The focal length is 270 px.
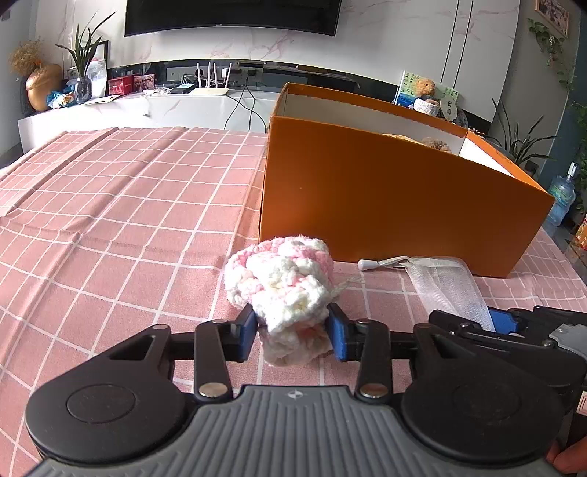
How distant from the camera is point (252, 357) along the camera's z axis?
0.162m

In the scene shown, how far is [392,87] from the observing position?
52.75 inches

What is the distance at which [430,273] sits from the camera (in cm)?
22.8

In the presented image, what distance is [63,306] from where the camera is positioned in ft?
0.511

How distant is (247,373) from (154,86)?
1.771m

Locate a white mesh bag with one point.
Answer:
(446, 284)

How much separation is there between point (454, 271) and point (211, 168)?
0.313 meters

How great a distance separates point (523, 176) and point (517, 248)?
8.8 cm

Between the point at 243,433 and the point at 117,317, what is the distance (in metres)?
0.165

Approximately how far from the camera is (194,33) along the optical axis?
3.682 ft

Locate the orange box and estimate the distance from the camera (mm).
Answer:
(385, 206), 203 mm

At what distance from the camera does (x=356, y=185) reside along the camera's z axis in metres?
0.193

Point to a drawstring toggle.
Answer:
[365, 264]

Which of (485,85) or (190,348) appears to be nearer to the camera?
(190,348)

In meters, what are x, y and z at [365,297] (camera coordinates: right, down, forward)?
(0.058, 0.041, 0.212)

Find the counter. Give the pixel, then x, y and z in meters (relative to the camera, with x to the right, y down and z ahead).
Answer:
(110,228), at (-0.185, -0.019, 0.231)

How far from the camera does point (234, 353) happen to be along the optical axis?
0.322 ft

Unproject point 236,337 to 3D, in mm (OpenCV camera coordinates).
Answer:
(-22, 35, 100)

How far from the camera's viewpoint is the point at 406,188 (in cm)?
19.1

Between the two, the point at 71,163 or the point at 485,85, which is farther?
the point at 485,85

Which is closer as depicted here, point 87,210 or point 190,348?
point 190,348
